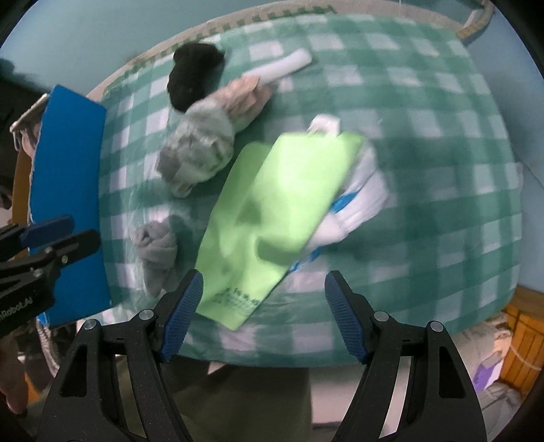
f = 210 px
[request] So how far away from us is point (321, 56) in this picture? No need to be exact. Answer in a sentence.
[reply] The scene depth at point (321, 56) is 16 cm.
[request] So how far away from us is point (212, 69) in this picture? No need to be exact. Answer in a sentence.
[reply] The scene depth at point (212, 69) is 19 cm.
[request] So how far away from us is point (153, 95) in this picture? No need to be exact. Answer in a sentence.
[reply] The scene depth at point (153, 95) is 21 cm.
